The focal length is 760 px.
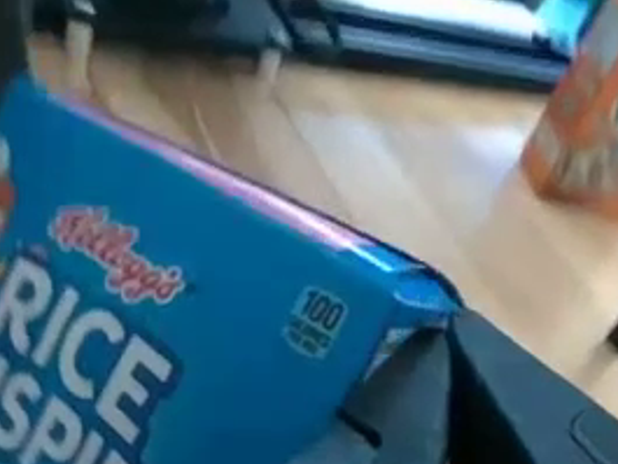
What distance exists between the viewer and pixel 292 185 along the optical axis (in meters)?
0.360

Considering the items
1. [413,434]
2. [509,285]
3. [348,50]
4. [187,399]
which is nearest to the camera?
[413,434]

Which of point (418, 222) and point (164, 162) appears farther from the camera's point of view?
point (418, 222)

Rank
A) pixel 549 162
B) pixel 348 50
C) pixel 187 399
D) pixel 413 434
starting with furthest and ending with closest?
pixel 348 50
pixel 549 162
pixel 187 399
pixel 413 434

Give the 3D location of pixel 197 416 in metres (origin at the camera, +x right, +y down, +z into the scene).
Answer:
(-0.014, 0.023, 0.094)

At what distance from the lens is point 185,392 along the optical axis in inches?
3.77

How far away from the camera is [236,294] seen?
96 millimetres

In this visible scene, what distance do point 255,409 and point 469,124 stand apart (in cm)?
41.2

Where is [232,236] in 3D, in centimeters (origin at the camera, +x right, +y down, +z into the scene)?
(-1.0, 0.1, 9.7)

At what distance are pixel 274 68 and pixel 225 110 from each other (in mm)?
60

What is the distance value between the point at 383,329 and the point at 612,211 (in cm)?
39.9

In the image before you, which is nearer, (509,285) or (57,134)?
(57,134)

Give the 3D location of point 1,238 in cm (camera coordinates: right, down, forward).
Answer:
(-4.4, 0.1, 11.1)

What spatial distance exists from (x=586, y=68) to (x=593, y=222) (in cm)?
9.0

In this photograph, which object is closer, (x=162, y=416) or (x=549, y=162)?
(x=162, y=416)

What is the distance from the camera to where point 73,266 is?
0.106m

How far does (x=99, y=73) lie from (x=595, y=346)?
10.83 inches

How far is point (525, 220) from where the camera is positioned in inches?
16.01

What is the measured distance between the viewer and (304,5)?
0.476m

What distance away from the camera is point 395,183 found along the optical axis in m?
0.394

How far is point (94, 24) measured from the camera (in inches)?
15.56

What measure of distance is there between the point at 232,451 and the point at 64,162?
48 millimetres

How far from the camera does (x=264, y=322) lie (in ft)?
0.306
